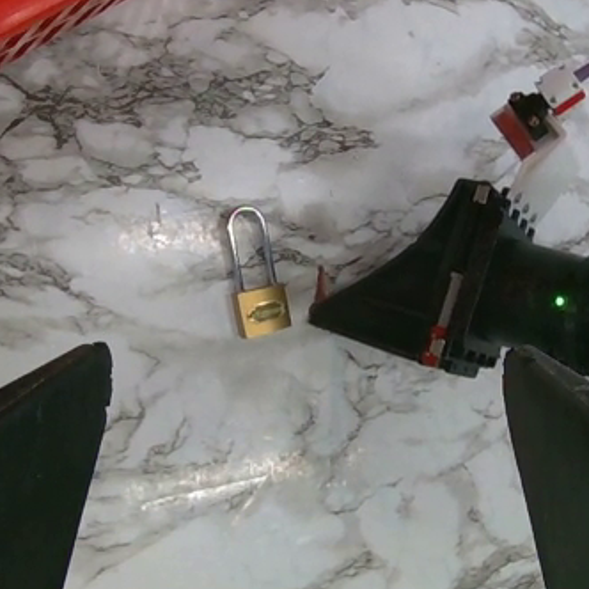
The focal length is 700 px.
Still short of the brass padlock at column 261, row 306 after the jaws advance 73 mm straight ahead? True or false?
True

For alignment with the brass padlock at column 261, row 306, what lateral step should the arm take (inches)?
Left 1.4 in

